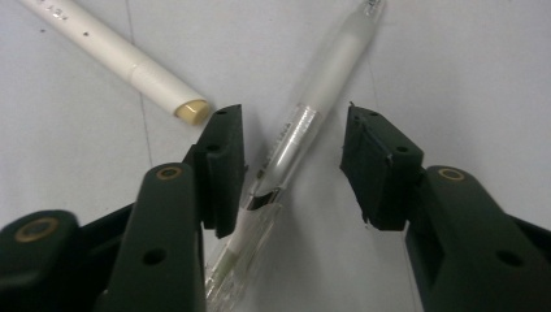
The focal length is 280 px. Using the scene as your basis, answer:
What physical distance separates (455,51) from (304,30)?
0.06 m

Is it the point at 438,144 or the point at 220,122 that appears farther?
the point at 438,144

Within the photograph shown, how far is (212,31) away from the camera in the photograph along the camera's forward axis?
0.11 metres

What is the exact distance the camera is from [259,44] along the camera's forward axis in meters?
0.11

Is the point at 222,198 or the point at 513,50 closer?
the point at 222,198

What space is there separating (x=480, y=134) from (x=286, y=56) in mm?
78

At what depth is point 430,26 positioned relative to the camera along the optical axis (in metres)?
0.11

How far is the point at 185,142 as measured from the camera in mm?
111

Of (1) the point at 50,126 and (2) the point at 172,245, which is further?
(1) the point at 50,126

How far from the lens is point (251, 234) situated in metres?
0.10

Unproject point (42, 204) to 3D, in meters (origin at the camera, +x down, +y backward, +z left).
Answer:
(0.020, -0.114, 0.095)

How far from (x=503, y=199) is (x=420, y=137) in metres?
0.04

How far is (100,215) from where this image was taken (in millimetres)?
112

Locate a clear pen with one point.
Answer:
(306, 117)

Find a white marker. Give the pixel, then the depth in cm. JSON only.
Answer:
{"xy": [117, 59], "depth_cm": 10.7}

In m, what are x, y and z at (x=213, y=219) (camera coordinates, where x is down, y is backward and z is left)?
(0.017, -0.076, 0.016)

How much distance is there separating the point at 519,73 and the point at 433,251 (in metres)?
0.09

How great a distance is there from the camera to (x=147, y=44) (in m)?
0.11

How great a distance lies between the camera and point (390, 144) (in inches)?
2.80
